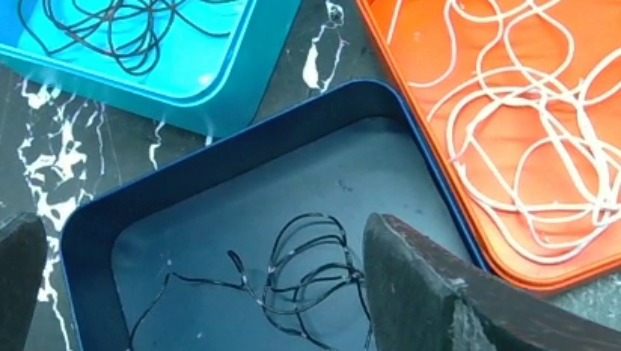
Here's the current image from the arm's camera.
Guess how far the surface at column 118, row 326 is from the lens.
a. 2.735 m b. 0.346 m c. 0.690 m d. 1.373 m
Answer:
b. 0.346 m
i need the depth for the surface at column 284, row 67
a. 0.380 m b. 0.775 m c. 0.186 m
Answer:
a. 0.380 m
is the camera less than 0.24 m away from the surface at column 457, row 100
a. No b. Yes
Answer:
a. No
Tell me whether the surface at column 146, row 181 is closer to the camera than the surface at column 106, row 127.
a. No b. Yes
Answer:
b. Yes
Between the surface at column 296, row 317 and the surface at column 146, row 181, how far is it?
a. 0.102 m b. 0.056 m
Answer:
a. 0.102 m
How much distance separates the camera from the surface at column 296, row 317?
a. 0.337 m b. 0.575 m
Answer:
a. 0.337 m
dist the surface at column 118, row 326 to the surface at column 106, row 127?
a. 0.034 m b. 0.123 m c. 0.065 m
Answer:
b. 0.123 m
